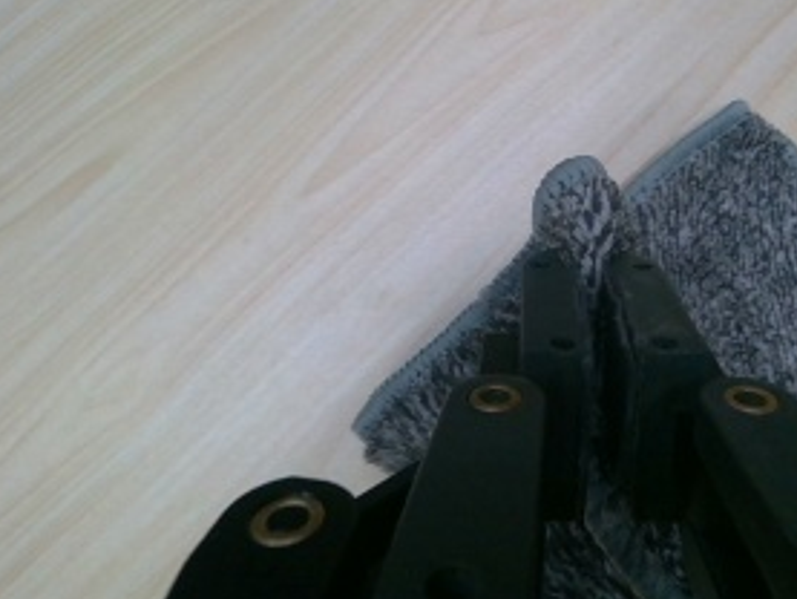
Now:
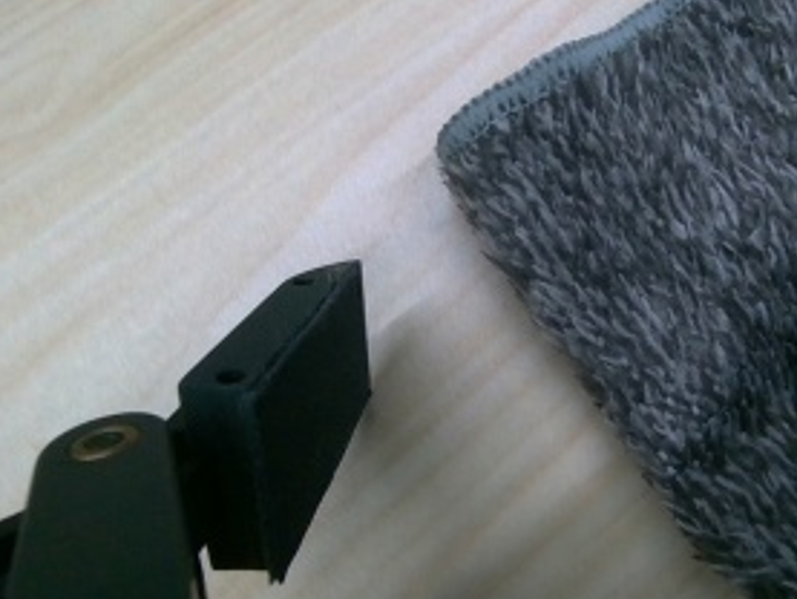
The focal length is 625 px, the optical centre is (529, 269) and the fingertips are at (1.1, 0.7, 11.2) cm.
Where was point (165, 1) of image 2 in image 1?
[204, 304]
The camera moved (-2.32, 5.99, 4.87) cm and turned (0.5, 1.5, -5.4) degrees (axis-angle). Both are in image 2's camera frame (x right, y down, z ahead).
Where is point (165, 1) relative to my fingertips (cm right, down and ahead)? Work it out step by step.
In image 1: (204, 304)
Lens distortion: small
Corrected for the turn = (204, 304) rotated by (-0.5, -1.5, 5.4) degrees = (181, 278)
Disparity in y = 278 - 1 = 277 px
Pixels from centre = 278 - 269 = 9 px
Depth = (focal length × move down - pixels from centre × move ahead) / disparity = (625 × 5.99 - 9 × 4.87) / 277 = (3743.75 - 43.83) / 277 = 3699.92 / 277 = 13.4 cm
Right of the camera = (x - centre x) × depth / focal length = (165 - 529) × 13.4 / 625 = -7.8 cm
Down from the camera = (y - centre y) × depth / focal length = (1 - 269) × 13.4 / 625 = -5.7 cm
Offset = (right, down, depth) - fingertips = (-7.8, -5.7, 13.4) - (1.1, 0.7, 11.2) = (-8.9, -6.4, 2.2) cm
Is that point where the fingertips would close? no
